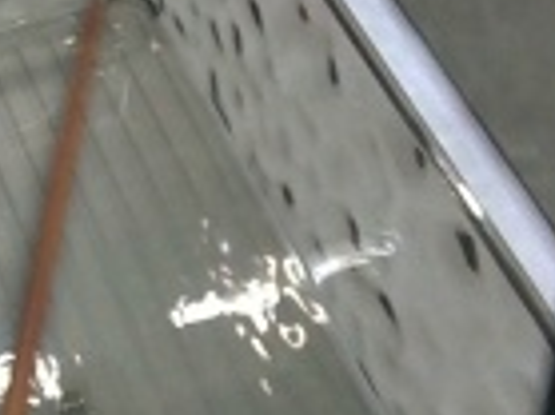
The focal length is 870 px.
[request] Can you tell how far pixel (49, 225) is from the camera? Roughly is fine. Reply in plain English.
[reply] Somewhere near 236 mm.
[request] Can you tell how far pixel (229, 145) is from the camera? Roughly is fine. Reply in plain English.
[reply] Somewhere near 264 mm.
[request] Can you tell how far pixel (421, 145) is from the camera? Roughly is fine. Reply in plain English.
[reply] Somewhere near 187 mm.
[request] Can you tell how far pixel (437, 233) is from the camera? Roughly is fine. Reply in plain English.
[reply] Somewhere near 191 mm.
